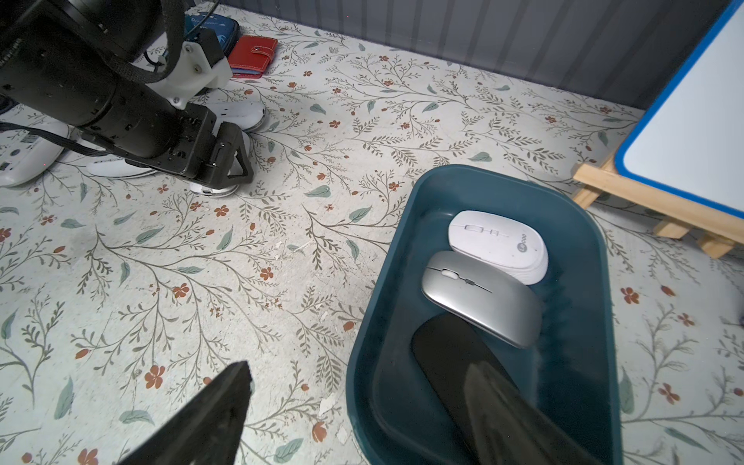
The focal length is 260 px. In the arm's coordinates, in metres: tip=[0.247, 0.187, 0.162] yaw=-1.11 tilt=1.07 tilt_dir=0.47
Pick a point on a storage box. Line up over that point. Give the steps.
Storage box: at (502, 192)
Spot straight below the gripper: (364, 397)
Gap right in the picture ~ 0.142 m
Gap up in the picture ~ 0.166 m
Picture right, in the arm's axes = (cos(yaw), sin(yaw)) = (cos(-1.11), sin(-1.11)) = (0.445, -0.896)
Picture up, in the arm's axes = (-sin(yaw), cos(yaw)) = (0.896, 0.445)
Move = gap right * picture right + gap up * picture up = 0.142 * (0.445, -0.896) + 0.166 * (0.896, 0.445) = (0.212, -0.053) m
Target = tip + move = (0.247, 0.187) + (0.212, -0.053) = (0.459, 0.134) m
Length of the move = sqrt(0.212**2 + (-0.053)**2) = 0.219 m
Lined up before moving (within 0.02 m)? 0.219 >= 0.02, so no
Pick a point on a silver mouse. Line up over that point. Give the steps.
Silver mouse: at (483, 297)
Spot straight below the gripper: (364, 397)
Gap right in the picture ~ 0.108 m
Gap up in the picture ~ 0.074 m
Picture right, in the arm's axes = (cos(yaw), sin(yaw)) = (cos(-1.11), sin(-1.11)) = (0.445, -0.896)
Picture up, in the arm's axes = (-sin(yaw), cos(yaw)) = (0.896, 0.445)
Move = gap right * picture right + gap up * picture up = 0.108 * (0.445, -0.896) + 0.074 * (0.896, 0.445) = (0.114, -0.064) m
Target = tip + move = (0.247, 0.187) + (0.114, -0.064) = (0.361, 0.123) m
Length of the move = sqrt(0.114**2 + (-0.064)**2) = 0.131 m
Lined up before moving (within 0.02 m)? 0.131 >= 0.02, so no
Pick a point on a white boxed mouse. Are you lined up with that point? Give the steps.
White boxed mouse: at (498, 245)
Spot straight below the gripper: (364, 397)
Gap right in the picture ~ 0.133 m
Gap up in the picture ~ 0.122 m
Picture right, in the arm's axes = (cos(yaw), sin(yaw)) = (cos(-1.11), sin(-1.11)) = (0.445, -0.896)
Picture up, in the arm's axes = (-sin(yaw), cos(yaw)) = (0.896, 0.445)
Move = gap right * picture right + gap up * picture up = 0.133 * (0.445, -0.896) + 0.122 * (0.896, 0.445) = (0.168, -0.065) m
Target = tip + move = (0.247, 0.187) + (0.168, -0.065) = (0.415, 0.122) m
Length of the move = sqrt(0.168**2 + (-0.065)**2) = 0.180 m
Lined up (within 0.02 m)? 0.180 >= 0.02, so no
